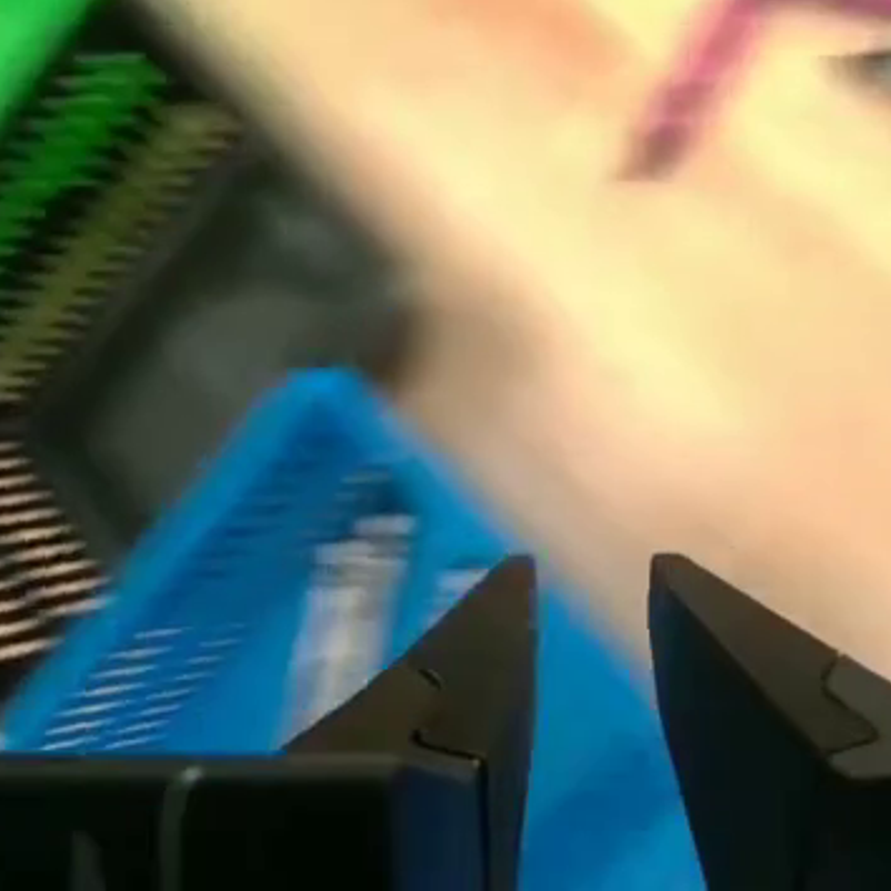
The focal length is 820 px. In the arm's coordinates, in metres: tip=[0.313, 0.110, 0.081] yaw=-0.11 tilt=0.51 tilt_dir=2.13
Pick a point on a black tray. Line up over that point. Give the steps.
Black tray: pixel (21, 429)
Going straight down, the gripper lands at: (694, 535)
Error right in the image: about -0.209 m
Error up in the image: about 0.027 m
Image right, in the arm's axes = (cos(yaw), sin(yaw)) = (cos(-0.11), sin(-0.11)) = (0.994, -0.110)
Image up, in the arm's axes = (-sin(yaw), cos(yaw)) = (0.110, 0.994)
Move = error right * image right + error up * image up = -0.209 * (0.994, -0.110) + 0.027 * (0.110, 0.994) = (-0.205, 0.050) m
New position = tip + move = (0.313, 0.110) + (-0.205, 0.050) = (0.108, 0.160) m
Length of the move = sqrt((-0.205)^2 + 0.050^2) = 0.211 m
Lined up already (within 0.02 m)? 0.211 >= 0.02, so no
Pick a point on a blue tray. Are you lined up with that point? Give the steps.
Blue tray: pixel (162, 680)
Going straight down, the gripper lands at: (694, 535)
Error right in the image: about -0.132 m
Error up in the image: about -0.041 m
Image right, in the arm's axes = (cos(yaw), sin(yaw)) = (cos(-0.11), sin(-0.11)) = (0.994, -0.110)
Image up, in the arm's axes = (-sin(yaw), cos(yaw)) = (0.110, 0.994)
Move = error right * image right + error up * image up = -0.132 * (0.994, -0.110) + (-0.041) * (0.110, 0.994) = (-0.136, -0.026) m
New position = tip + move = (0.313, 0.110) + (-0.136, -0.026) = (0.177, 0.084) m
Length of the move = sqrt((-0.136)^2 + (-0.026)^2) = 0.138 m
Lined up (within 0.02 m)? 0.138 >= 0.02, so no
